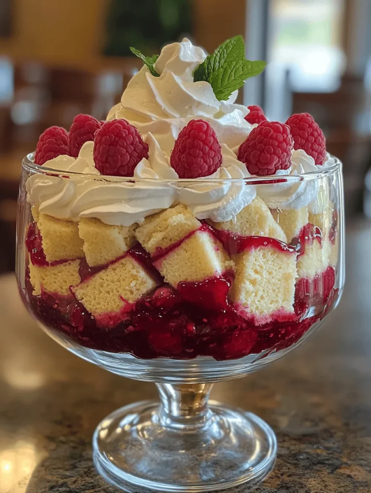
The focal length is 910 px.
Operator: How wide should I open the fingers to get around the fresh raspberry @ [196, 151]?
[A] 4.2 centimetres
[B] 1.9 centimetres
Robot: B
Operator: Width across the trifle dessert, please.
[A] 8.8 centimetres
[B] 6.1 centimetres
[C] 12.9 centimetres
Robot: C
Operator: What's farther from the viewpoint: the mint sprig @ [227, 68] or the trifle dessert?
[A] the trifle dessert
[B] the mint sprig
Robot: B
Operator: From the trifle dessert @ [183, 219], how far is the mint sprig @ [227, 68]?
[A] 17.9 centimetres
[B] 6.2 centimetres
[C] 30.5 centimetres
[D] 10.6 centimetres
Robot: D
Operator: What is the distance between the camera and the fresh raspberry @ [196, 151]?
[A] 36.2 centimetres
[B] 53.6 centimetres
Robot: A
